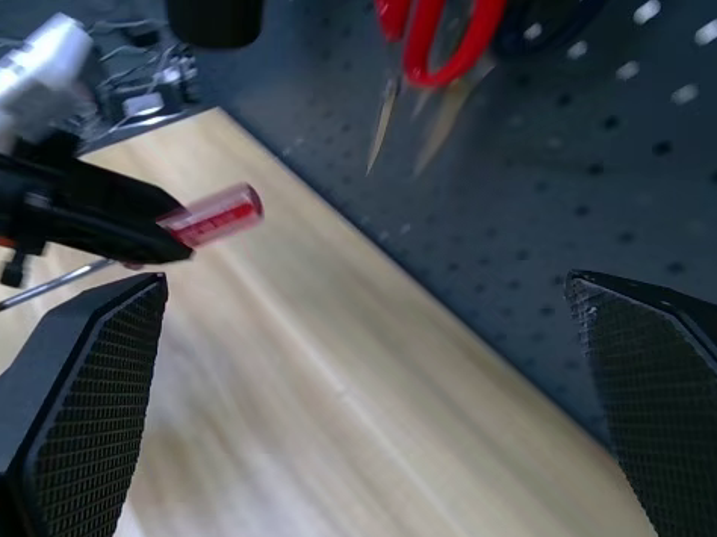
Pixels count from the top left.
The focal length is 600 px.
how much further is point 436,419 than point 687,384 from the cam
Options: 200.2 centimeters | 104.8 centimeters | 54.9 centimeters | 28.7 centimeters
28.7 centimeters
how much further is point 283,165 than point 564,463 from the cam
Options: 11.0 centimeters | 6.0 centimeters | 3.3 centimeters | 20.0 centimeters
20.0 centimeters
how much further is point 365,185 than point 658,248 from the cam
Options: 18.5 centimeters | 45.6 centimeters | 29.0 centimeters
18.5 centimeters
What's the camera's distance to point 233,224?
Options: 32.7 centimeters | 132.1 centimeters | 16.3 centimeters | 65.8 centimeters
32.7 centimeters
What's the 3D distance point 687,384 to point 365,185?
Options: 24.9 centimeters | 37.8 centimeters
37.8 centimeters
